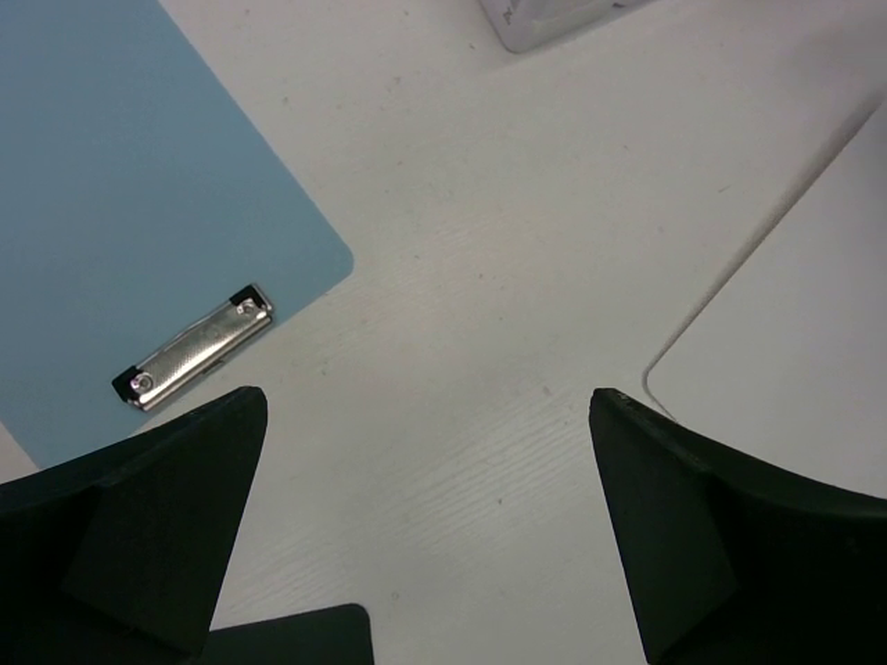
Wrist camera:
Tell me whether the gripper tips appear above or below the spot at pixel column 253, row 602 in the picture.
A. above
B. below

A

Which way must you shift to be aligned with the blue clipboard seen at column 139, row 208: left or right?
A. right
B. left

B

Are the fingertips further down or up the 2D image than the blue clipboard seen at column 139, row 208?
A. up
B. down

B

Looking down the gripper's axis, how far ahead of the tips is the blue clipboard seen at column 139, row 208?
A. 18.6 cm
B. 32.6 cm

A

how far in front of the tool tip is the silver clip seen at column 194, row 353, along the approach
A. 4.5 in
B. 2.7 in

A

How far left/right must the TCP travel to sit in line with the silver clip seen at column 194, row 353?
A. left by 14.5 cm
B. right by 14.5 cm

A

